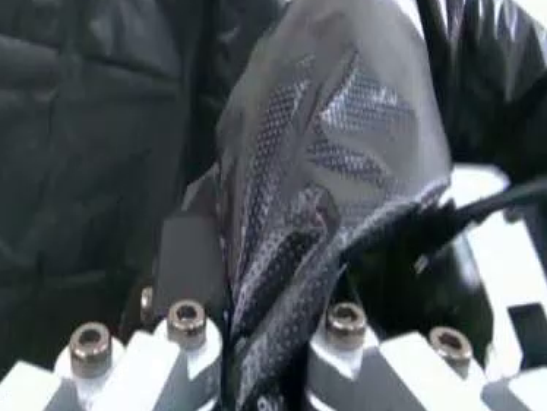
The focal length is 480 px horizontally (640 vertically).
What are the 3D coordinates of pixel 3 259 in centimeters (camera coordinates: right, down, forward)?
(-17.5, 2.7, 28.5)

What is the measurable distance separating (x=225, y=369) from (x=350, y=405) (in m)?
0.025

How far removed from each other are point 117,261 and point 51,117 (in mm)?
100

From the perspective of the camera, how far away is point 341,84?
0.347ft

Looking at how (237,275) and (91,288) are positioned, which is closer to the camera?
(237,275)

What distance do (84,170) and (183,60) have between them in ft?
0.314

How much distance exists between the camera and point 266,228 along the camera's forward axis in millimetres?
101

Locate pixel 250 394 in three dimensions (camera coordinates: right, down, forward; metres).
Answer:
(-0.005, 0.028, 0.096)

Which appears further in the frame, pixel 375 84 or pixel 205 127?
pixel 205 127

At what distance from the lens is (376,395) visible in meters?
0.084

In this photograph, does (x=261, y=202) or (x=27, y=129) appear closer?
(x=261, y=202)

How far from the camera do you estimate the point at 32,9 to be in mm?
265

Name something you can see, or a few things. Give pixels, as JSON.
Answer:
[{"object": "garbage bag", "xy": [353, 129]}]

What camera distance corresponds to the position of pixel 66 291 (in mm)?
329

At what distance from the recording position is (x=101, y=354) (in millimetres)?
86

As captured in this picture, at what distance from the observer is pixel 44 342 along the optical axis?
1.056 feet

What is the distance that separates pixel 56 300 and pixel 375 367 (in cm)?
29.8

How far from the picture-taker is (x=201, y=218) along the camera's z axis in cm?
12.0
